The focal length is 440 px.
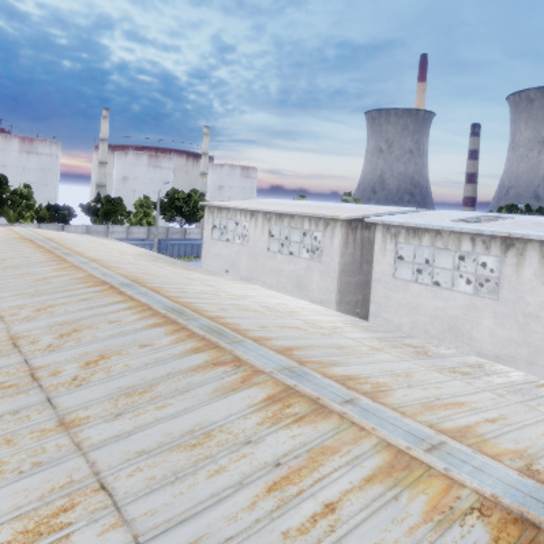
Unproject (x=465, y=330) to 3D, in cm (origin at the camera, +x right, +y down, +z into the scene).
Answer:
(929, 265, 2227)

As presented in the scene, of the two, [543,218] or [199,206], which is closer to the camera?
[543,218]

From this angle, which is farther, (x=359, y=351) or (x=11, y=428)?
(x=359, y=351)

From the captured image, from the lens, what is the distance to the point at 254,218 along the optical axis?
34.3m

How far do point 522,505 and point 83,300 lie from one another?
34.5ft

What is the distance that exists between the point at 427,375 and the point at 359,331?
3.49 metres

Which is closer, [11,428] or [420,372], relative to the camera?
[11,428]

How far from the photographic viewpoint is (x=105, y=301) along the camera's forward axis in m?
11.8

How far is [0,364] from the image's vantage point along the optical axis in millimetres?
8177

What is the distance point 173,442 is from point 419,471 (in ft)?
9.88

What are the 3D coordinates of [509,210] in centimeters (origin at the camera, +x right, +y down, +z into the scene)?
(2841, -770, 5345)

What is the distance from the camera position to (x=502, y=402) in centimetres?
844

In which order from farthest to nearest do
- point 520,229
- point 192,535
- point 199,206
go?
1. point 199,206
2. point 520,229
3. point 192,535

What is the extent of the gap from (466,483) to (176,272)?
15170 mm

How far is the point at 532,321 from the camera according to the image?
19992mm

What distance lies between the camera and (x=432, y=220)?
24.7 m

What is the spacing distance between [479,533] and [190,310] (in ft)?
26.3

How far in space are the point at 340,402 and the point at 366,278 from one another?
23783 mm

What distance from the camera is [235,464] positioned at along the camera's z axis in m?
5.61

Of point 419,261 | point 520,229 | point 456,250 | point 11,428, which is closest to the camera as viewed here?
point 11,428

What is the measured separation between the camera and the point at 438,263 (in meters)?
30.4

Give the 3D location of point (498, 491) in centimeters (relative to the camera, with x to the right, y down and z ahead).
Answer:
(242, 231, 525)

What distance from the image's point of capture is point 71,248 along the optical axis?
20.6m
